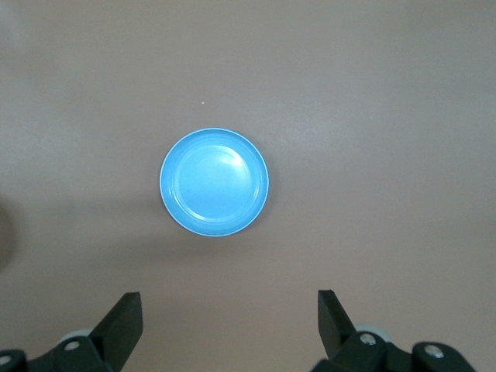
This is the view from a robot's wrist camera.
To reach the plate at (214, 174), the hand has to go left.
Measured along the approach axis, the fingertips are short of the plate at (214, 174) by 400 mm.
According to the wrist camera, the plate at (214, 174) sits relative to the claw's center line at 37 mm up.
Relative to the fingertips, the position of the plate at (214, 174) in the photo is higher.
